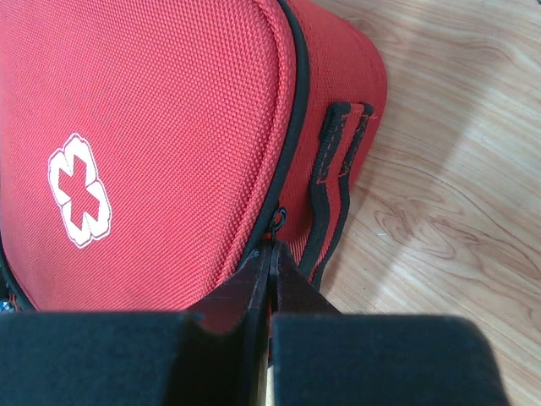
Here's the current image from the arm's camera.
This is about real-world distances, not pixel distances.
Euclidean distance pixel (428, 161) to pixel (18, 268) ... 296 millimeters
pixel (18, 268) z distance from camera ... 280 millimeters
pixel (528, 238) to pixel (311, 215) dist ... 101 millimeters
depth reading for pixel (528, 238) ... 159 millimeters
